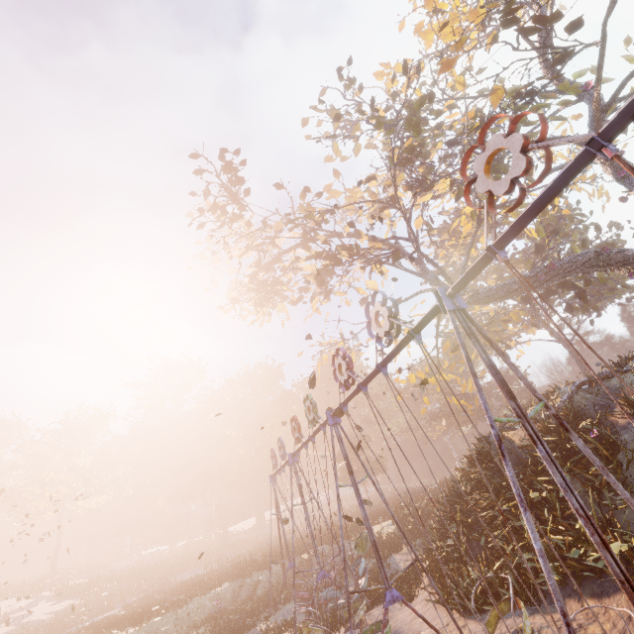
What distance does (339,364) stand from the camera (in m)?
8.81

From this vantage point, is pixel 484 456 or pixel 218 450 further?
pixel 218 450

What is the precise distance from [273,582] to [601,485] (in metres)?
21.0

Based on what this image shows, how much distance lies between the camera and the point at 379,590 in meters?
13.2

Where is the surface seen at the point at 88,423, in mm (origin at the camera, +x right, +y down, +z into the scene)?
(-42476, 19810, 58969)

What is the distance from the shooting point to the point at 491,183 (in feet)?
13.2

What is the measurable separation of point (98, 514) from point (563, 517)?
316 feet

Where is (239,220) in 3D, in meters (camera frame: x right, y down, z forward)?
(-5.55, -6.89, 22.61)

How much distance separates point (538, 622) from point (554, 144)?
35.3ft

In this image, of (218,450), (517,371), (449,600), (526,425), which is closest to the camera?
(526,425)

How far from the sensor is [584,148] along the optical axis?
3.10 meters

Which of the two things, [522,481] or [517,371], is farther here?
[522,481]

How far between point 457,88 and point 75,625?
5664 cm

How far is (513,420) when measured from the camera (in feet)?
13.0

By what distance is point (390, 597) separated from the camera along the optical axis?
7.53m

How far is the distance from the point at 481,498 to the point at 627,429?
18.9 ft

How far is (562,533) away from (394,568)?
10.3 metres

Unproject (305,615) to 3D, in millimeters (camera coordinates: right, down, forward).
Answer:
(-527, 13824, 14672)

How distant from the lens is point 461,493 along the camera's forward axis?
1386 cm

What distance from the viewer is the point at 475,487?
1288 cm

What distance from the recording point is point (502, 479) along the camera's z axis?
11797 mm

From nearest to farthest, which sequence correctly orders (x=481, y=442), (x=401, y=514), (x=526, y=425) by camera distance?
(x=526, y=425) < (x=481, y=442) < (x=401, y=514)

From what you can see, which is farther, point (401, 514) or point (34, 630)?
point (34, 630)
